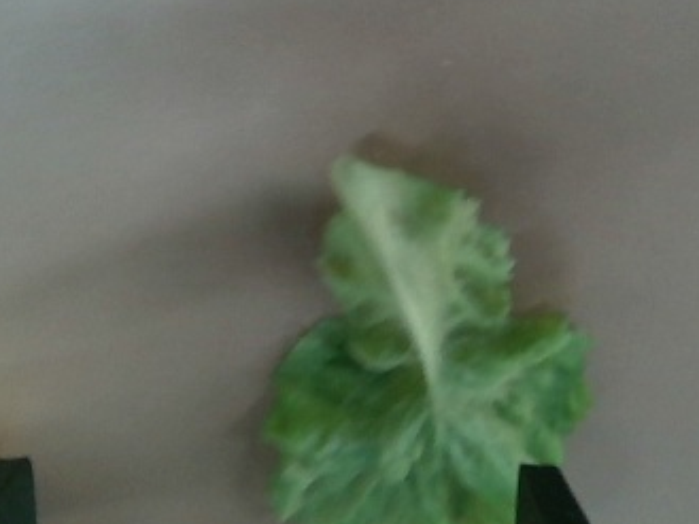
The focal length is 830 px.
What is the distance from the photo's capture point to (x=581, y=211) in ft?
0.908

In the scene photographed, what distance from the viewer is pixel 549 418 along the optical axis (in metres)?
0.303

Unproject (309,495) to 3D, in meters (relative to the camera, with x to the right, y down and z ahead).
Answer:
(-0.015, 0.083, 0.304)

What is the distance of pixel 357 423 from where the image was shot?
0.947 ft

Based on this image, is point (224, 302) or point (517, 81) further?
point (224, 302)

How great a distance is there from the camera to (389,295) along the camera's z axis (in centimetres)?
26.6

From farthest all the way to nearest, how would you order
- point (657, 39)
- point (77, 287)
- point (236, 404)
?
point (236, 404), point (77, 287), point (657, 39)

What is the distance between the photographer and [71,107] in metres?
0.250

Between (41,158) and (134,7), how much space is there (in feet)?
0.188

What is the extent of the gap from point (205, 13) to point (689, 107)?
0.514 feet

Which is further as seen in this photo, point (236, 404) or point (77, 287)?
point (236, 404)

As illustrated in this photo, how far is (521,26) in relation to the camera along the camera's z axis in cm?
24.9

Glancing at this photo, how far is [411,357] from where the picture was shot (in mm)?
276

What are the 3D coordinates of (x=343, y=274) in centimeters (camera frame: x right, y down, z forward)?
(-0.2, 0.4, 27.0)

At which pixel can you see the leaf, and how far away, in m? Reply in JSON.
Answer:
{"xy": [423, 380], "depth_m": 0.281}

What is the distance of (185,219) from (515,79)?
4.53 inches

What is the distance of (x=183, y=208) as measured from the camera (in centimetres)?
26.7

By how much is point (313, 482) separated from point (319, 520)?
0.020m
